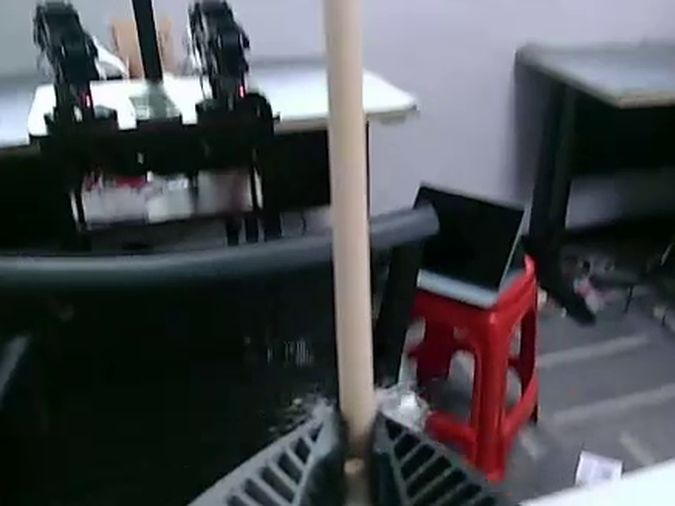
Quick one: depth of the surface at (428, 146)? Around 222 centimetres.
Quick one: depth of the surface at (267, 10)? Around 187 centimetres.
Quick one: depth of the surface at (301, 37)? Around 193 centimetres.
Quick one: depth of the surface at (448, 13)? Around 206 centimetres.
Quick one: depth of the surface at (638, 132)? Around 222 centimetres.
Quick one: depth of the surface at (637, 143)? Around 223 centimetres.
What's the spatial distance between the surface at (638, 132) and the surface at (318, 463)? It comes to 236 centimetres.
